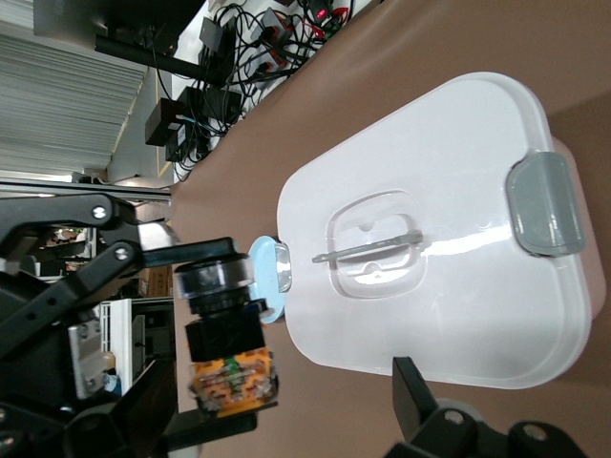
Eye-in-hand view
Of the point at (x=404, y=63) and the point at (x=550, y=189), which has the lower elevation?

point at (x=404, y=63)

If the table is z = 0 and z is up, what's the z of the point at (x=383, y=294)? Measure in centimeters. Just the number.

15.2

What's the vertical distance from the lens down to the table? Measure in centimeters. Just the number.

41.2

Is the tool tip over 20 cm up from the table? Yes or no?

yes

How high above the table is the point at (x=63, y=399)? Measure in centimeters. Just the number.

40.2

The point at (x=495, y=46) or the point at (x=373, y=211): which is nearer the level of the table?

point at (x=495, y=46)

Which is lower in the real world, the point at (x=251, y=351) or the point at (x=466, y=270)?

point at (x=466, y=270)

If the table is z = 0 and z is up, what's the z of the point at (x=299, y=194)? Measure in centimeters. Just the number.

15.6

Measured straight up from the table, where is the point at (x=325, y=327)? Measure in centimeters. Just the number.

15.6

